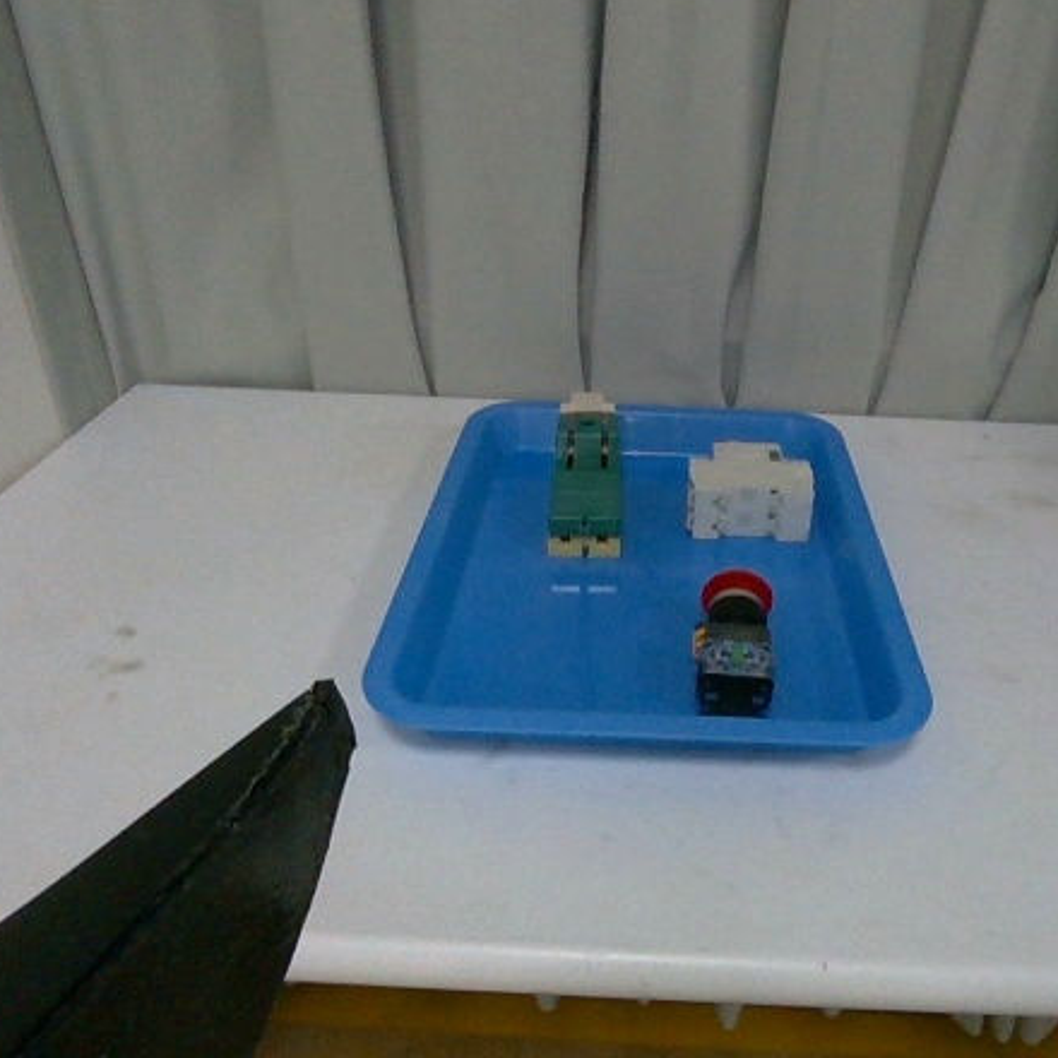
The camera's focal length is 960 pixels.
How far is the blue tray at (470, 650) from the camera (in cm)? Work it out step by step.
True size ~ 26.2 cm
Edge pixels: (406, 567), (892, 586)
Size in the image = sqrt((892 - 406)**2 + (586 - 567)**2) = 486 px
Distance = focal length * true size / size in the image = 960 * 26.2 / 486 = 51.8 cm
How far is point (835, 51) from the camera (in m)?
0.597
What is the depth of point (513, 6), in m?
0.585
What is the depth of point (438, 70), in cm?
60.6
